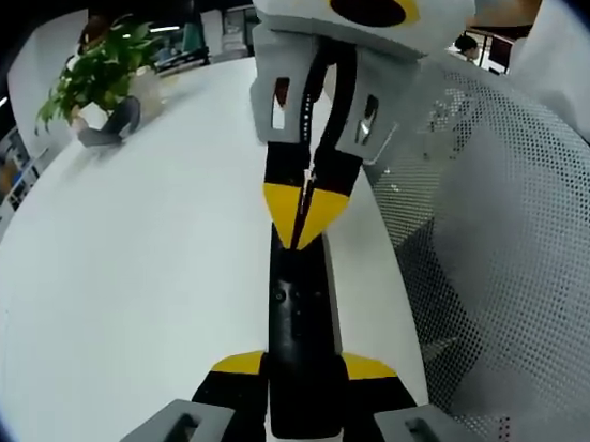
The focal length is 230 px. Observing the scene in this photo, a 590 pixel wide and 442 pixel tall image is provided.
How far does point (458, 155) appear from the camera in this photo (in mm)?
158

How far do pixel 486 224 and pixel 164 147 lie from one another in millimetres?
428

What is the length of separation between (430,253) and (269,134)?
0.176 m

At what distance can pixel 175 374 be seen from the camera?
10.8 cm

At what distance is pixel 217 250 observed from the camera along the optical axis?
0.174 m

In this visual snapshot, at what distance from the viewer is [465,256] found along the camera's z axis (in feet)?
0.492

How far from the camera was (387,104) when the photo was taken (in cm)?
9.6

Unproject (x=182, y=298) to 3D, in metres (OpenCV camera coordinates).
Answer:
(-0.084, 0.055, 0.147)

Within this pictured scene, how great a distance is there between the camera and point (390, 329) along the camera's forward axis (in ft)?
0.413

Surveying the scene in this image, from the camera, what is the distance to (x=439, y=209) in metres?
0.179

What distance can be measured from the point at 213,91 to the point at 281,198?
580 mm

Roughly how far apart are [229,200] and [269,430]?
0.630 ft

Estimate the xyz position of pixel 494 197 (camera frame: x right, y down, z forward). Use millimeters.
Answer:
(156, -23, 127)

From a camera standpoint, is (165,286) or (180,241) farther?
(180,241)

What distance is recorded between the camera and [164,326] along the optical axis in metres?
0.131

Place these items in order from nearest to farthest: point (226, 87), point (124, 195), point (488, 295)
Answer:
point (488, 295)
point (124, 195)
point (226, 87)

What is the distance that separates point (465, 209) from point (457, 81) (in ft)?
0.416

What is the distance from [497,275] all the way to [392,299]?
9.2 centimetres

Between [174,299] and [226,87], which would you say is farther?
[226,87]

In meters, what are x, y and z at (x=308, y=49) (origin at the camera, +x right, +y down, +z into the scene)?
(0.005, -0.080, 0.083)

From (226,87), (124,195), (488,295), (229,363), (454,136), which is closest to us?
(229,363)

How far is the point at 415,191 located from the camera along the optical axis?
0.669 ft

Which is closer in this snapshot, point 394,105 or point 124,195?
point 394,105
